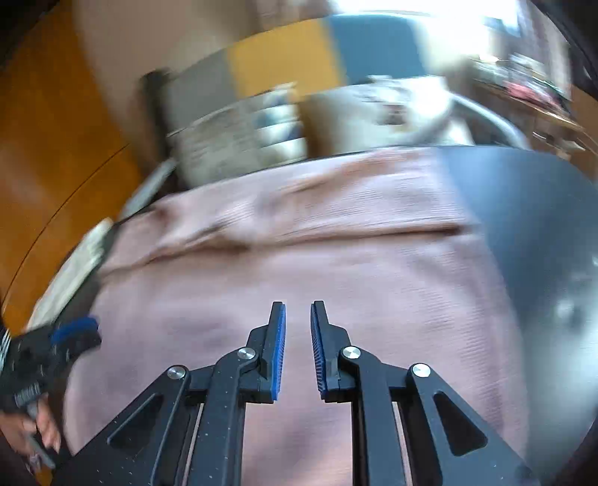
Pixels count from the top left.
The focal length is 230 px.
depth at the spot at pixel <265, 341> (cm) ... 10
the spot at pixel <184, 66> compared to the spot at pixel <246, 254>, nearer ... spot at pixel <246, 254>
nearer of the spot at pixel <304, 179> and the spot at pixel <337, 445> ... spot at pixel <337, 445>
the spot at pixel <187, 217> z-depth (cm) ... 29
lens-to-spot at pixel <125, 280> distance (cm) ... 29
the spot at pixel <184, 66> → the spot at pixel <304, 179> length (cm) ... 112
